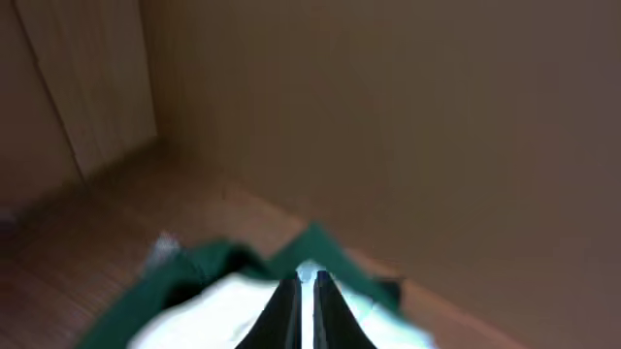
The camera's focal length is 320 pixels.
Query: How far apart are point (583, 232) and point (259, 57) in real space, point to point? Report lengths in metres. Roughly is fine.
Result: The real-world distance between point (583, 232) and point (259, 57) is approximately 0.31 m.
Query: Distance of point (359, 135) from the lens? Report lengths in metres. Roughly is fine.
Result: Measured from the camera, point (359, 135) is 0.29 m away.
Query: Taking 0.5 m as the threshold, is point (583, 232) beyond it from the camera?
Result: no
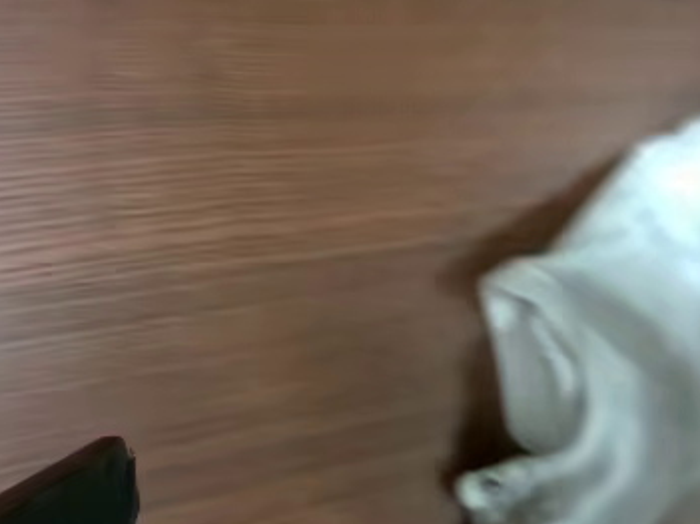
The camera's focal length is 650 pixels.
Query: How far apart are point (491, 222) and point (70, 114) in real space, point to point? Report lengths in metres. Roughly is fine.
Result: The real-world distance between point (491, 222) and point (70, 114) is approximately 0.16 m.
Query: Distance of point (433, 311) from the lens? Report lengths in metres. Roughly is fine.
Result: Measured from the camera, point (433, 311) is 0.25 m away.
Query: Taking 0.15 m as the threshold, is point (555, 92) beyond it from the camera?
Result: yes
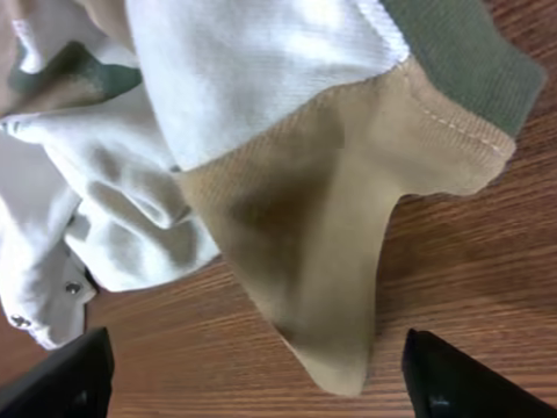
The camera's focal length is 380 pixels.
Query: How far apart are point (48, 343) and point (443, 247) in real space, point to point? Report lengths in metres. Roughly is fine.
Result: The real-world distance between point (48, 343) and point (443, 247) is approximately 0.21 m.
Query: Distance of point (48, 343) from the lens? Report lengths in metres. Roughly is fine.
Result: Measured from the camera, point (48, 343) is 0.20 m away.
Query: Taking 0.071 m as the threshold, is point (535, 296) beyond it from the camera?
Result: yes
